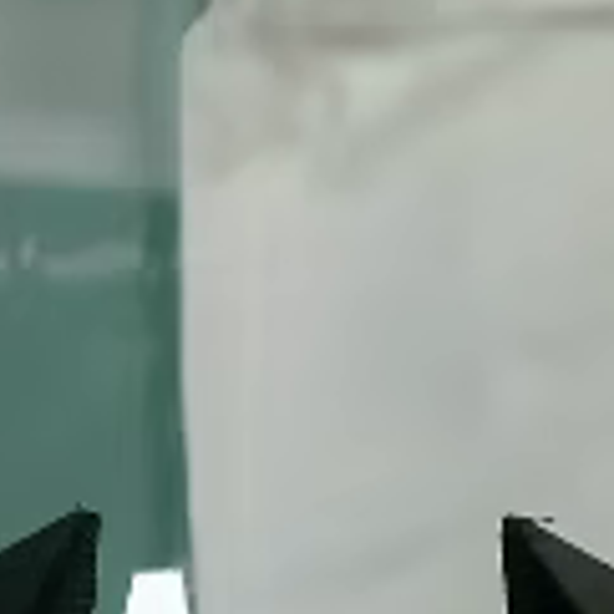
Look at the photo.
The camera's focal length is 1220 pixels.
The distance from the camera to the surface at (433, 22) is 290 mm.
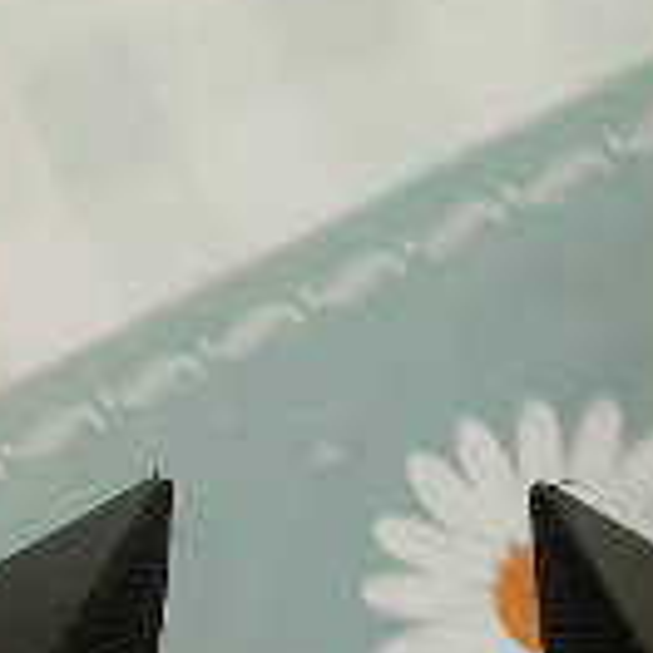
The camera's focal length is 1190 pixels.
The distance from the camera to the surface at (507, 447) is 364 mm.
